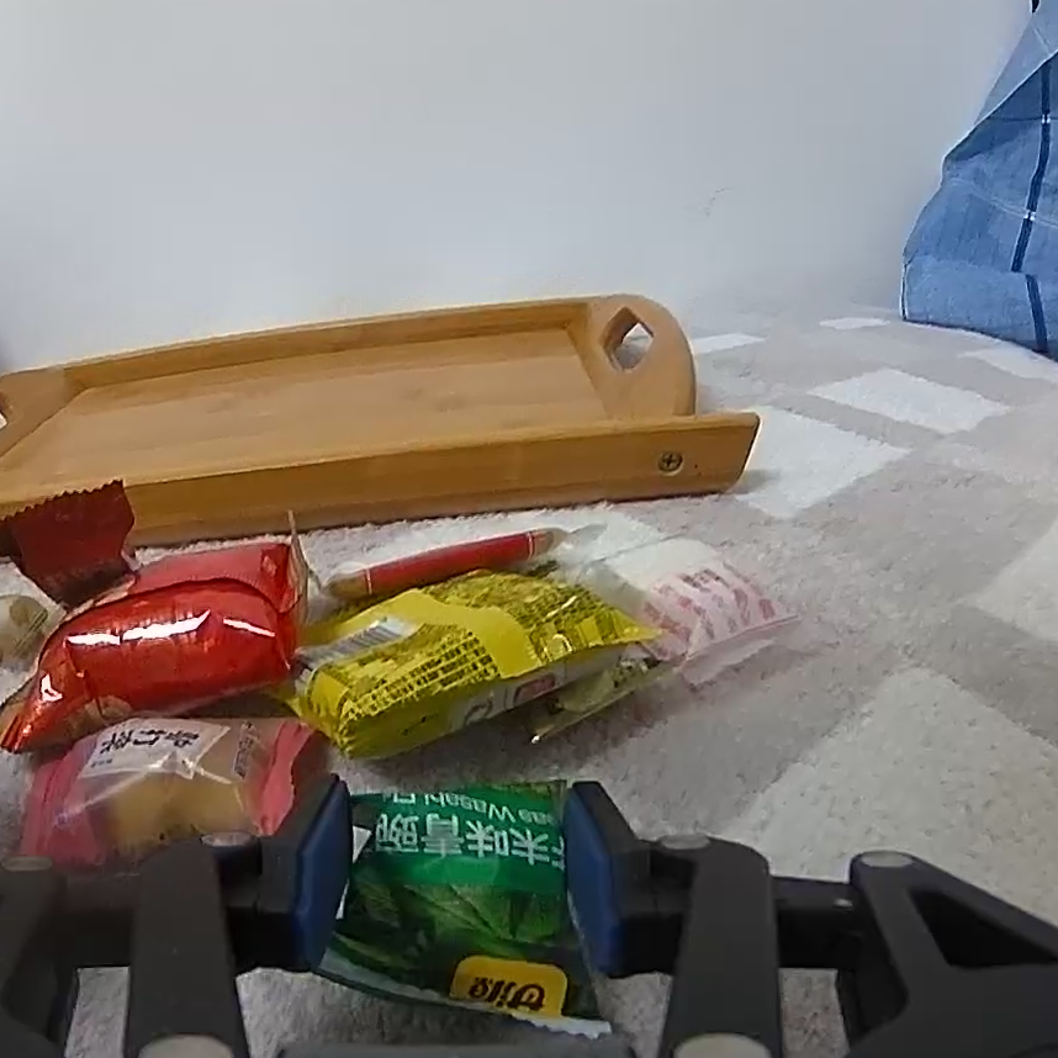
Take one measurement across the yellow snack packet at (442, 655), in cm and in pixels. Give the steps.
True span ≈ 7.0 cm
Opposite edges: (298, 712), (596, 596)
Span in pixels = sqrt((596 - 298)^2 + (712 - 596)^2) = 320 px
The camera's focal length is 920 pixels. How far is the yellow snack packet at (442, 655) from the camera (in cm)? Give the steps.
Depth = focal length * true span / span in pixels = 920 * 7.0 / 320 = 20.1 cm
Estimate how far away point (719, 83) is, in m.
0.67
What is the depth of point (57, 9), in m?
0.64
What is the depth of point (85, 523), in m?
0.22
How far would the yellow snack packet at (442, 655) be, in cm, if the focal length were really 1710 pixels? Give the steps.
Depth = focal length * true span / span in pixels = 1710 * 7.0 / 320 = 37.4 cm
